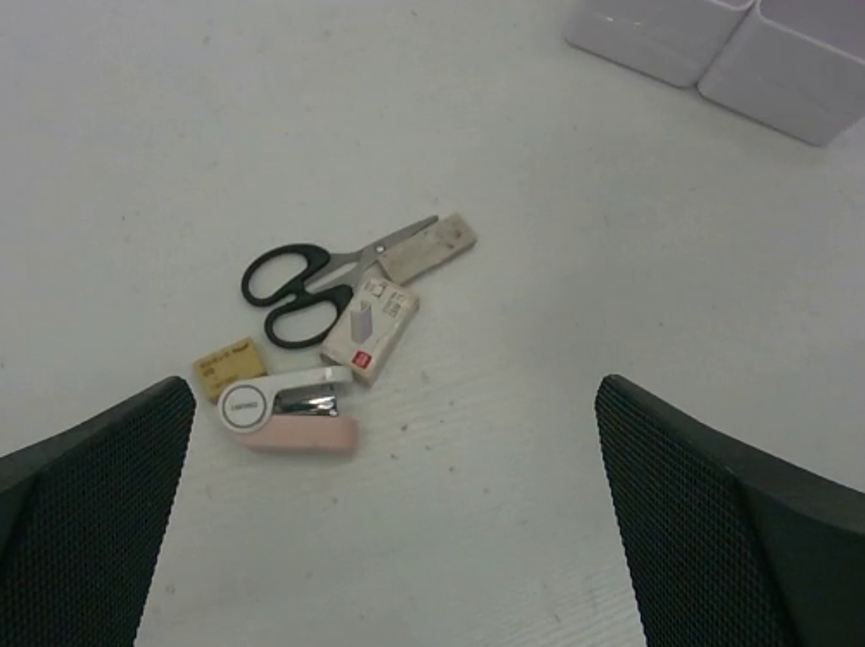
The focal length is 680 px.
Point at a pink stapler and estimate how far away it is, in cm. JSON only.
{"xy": [280, 414], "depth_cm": 32.3}
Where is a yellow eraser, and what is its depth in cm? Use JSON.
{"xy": [223, 368], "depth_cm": 33.8}
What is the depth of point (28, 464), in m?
0.10
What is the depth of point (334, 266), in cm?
37.2
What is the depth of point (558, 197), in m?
0.40
